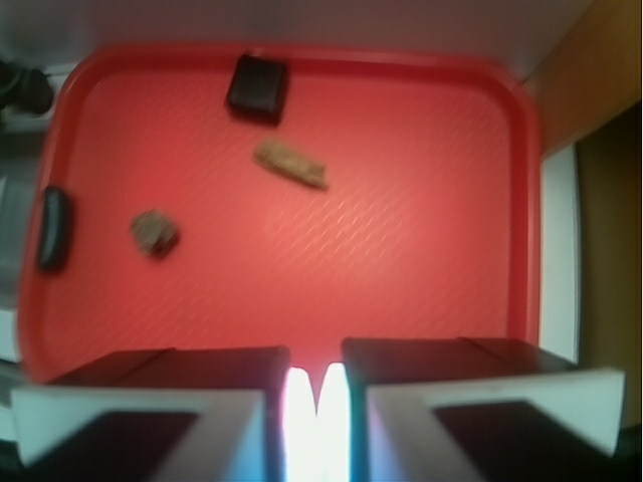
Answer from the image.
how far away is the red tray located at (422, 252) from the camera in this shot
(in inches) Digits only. 10.3
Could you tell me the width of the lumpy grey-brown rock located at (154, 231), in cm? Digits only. 3.7
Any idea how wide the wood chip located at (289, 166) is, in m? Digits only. 0.023
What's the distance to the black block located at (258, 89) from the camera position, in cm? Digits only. 26.6
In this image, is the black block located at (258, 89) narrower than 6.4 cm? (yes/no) yes
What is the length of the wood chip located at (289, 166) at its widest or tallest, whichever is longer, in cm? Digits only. 6.6
